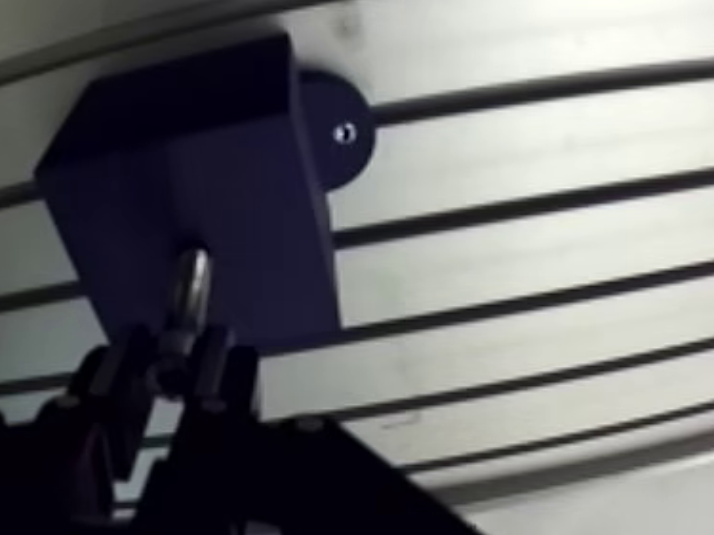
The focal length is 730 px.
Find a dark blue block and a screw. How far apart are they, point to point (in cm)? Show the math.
Dark blue block: at (174, 172), depth ≈ 19.5 cm
Screw: at (347, 132), depth ≈ 25.3 cm
Offset across the image ≈ 5.5 cm
Depth offset = 25.3 - 19.5 = 5.8 cm
Distance = sqrt(offset across the image^2 + depth offset^2) = sqrt(5.5^2 + 5.8^2) = 8.0 cm
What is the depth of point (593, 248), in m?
0.296
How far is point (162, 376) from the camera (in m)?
0.167
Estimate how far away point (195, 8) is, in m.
0.240
